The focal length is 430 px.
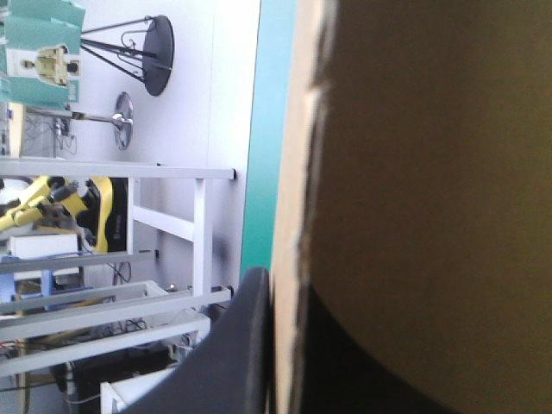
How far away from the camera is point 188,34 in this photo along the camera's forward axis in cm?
241.2

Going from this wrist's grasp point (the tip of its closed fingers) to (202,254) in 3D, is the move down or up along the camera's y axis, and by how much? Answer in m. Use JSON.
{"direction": "down", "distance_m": 0.291}

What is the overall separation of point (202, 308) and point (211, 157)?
778 mm

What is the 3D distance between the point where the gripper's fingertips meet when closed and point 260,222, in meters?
0.289

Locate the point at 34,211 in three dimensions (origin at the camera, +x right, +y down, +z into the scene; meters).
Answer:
(-1.549, 0.173, 2.810)

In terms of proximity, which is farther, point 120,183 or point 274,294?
point 120,183

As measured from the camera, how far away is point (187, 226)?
2.136 metres

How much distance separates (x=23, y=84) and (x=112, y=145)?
51.77 inches

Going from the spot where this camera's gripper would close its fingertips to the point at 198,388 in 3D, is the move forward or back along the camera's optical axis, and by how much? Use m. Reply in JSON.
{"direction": "back", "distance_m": 0.056}

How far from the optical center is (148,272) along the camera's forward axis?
2923 millimetres

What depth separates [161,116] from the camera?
2.728 meters

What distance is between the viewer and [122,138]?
130.13 inches

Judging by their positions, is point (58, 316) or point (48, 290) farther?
point (48, 290)

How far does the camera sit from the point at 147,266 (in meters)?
2.921

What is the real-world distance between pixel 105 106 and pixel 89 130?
0.585 metres

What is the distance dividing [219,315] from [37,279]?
6.665 feet

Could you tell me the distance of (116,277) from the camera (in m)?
3.304

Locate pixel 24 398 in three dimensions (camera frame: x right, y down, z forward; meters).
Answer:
(-1.290, 1.114, 2.239)

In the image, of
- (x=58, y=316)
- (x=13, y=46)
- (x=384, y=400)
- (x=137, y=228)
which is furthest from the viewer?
(x=137, y=228)

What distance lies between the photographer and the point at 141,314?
1872mm

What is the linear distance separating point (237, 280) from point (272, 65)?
174.4 centimetres

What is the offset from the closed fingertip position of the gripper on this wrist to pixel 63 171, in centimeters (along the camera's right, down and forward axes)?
(-76.0, -8.3, 144.0)

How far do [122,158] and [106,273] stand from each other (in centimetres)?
95.9

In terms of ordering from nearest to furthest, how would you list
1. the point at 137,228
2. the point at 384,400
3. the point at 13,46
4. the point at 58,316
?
the point at 384,400
the point at 58,316
the point at 13,46
the point at 137,228

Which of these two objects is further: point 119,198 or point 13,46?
point 119,198

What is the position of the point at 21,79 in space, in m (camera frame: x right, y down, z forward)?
(-1.276, -0.539, 2.197)

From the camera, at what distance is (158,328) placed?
79.36 inches
